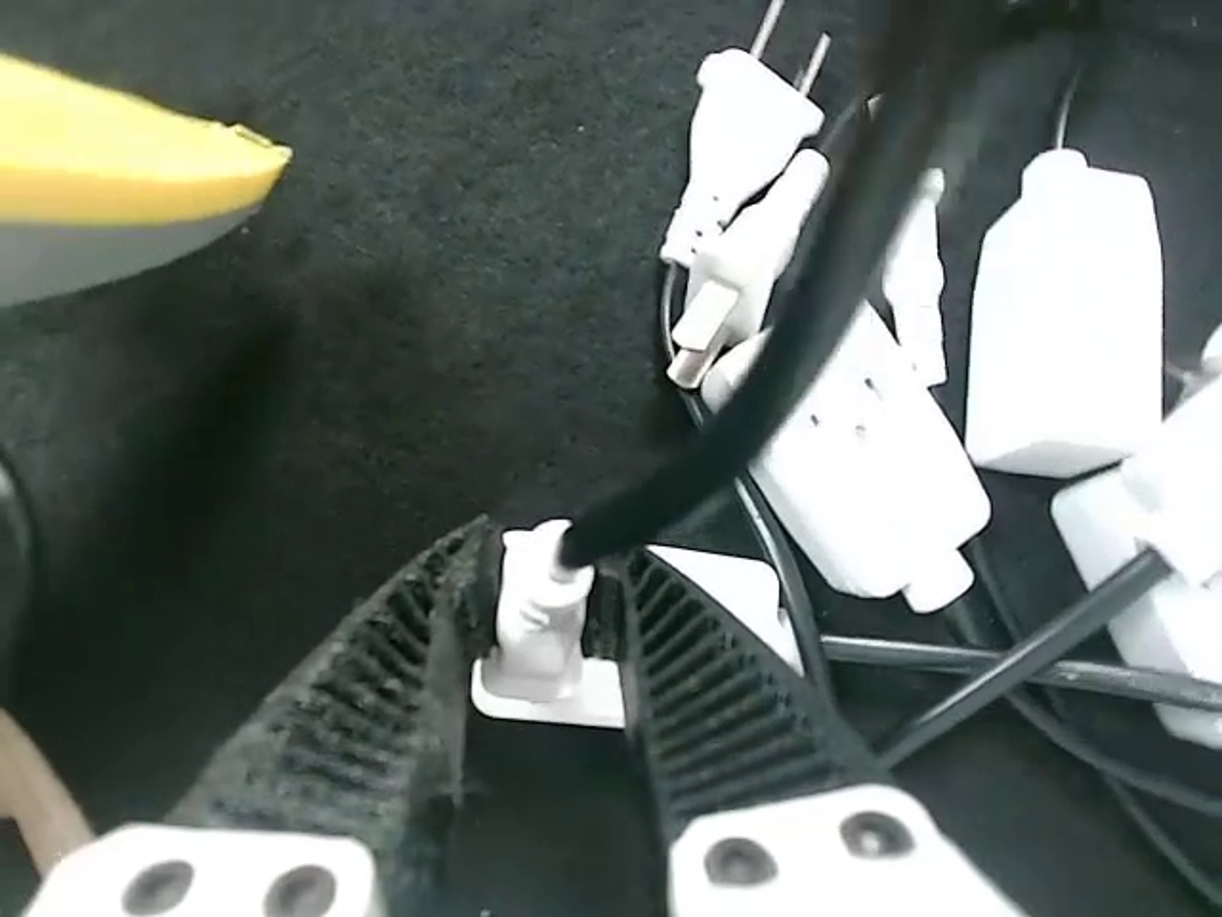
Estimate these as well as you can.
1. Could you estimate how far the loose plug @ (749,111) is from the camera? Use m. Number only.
0.159
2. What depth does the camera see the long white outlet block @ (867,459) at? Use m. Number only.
0.141
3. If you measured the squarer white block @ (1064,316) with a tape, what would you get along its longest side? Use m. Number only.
0.055
